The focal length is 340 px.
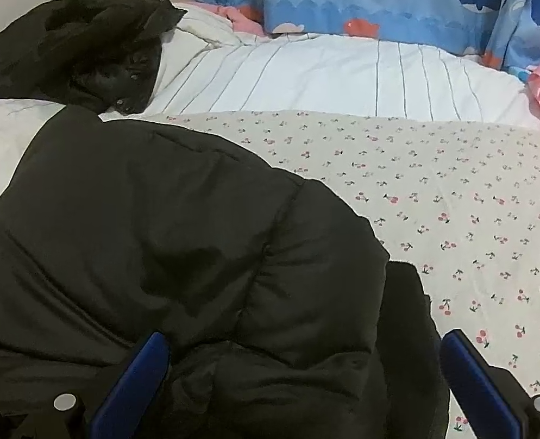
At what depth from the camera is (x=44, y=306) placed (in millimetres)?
105

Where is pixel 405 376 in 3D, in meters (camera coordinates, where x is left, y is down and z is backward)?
(-0.080, 0.094, -0.174)

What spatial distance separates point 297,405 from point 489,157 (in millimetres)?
485

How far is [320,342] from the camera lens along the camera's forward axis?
0.108 meters

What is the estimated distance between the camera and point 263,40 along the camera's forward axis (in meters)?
0.799

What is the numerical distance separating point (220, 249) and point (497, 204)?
15.38 inches

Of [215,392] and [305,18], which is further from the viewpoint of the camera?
[305,18]

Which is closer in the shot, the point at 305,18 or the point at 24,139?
the point at 24,139

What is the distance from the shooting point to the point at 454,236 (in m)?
0.323

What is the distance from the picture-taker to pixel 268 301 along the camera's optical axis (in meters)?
0.110

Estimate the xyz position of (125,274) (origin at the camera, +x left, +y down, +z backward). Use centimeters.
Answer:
(5.4, 2.0, -11.5)

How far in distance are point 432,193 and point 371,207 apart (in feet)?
0.283

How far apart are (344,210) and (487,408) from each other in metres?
0.086

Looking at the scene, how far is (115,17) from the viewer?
50.1cm

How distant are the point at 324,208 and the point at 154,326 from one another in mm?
77

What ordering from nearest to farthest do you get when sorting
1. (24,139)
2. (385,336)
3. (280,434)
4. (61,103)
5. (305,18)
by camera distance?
(280,434) < (385,336) < (24,139) < (61,103) < (305,18)

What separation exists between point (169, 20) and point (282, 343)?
2.576ft

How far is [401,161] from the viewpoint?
437mm

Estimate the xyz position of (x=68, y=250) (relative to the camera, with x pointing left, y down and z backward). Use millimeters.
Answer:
(78, 11, -112)

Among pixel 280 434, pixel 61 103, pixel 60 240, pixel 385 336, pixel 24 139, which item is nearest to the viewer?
pixel 280 434

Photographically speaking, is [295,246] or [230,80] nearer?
[295,246]

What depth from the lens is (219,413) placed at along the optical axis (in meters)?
0.094

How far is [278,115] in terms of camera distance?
554 mm
